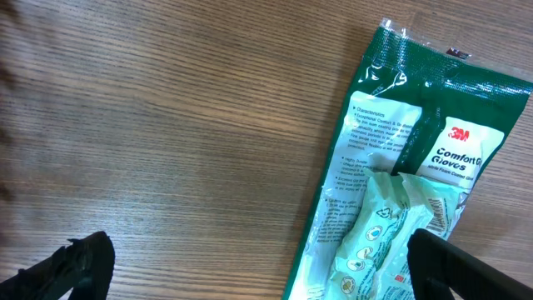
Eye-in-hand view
Side of the package at [431, 109] the gripper is on (as seen in the image): left
Toward the barcode at [437, 224], the package at [431, 109] must move in the image in this vertical direction: down.
The correct sideways move for the gripper to line up with the barcode at [437, 224] is to the right.
